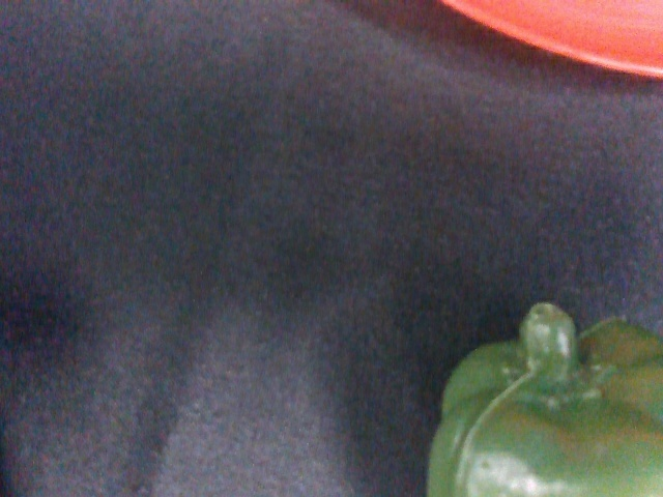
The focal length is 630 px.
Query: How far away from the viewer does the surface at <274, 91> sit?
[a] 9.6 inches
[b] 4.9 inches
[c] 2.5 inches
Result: b
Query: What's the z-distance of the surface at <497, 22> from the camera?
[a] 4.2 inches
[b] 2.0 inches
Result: a
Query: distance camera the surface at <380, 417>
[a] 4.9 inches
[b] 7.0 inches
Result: a
